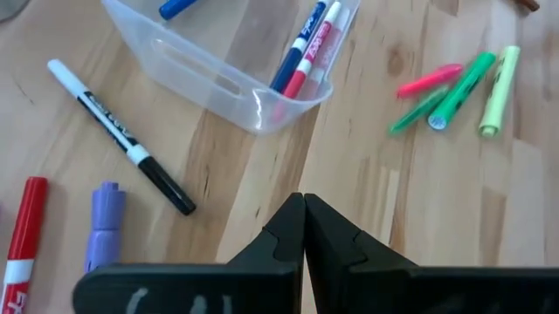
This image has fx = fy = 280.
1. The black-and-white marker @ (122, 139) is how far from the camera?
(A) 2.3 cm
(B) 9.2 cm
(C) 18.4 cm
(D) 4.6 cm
(C)
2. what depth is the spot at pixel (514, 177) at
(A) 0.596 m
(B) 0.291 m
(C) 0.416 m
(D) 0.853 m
(B)
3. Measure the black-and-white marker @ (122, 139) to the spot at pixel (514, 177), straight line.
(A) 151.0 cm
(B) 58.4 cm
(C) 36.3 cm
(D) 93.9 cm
(C)
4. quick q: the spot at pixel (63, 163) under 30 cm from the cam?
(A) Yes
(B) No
(A)
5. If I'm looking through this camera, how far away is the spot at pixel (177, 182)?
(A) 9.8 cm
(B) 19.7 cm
(B)
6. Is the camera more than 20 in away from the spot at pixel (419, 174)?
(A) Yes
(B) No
(B)
